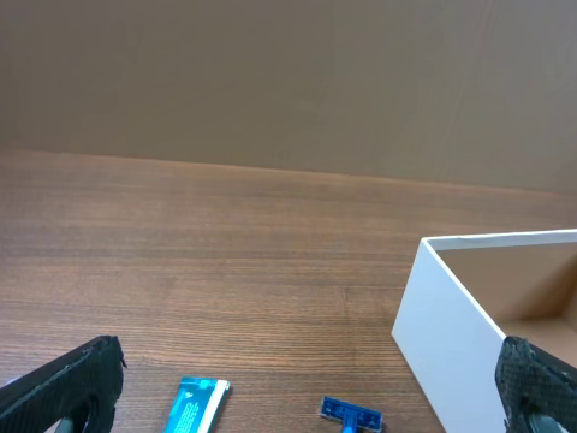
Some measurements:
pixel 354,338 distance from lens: 32.5 centimeters.
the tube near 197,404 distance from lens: 25.3 centimeters.
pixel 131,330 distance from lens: 31.5 centimeters.
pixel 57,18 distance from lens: 49.6 centimeters.
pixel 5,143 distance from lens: 58.6 centimeters.
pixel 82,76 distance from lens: 53.3 centimeters.
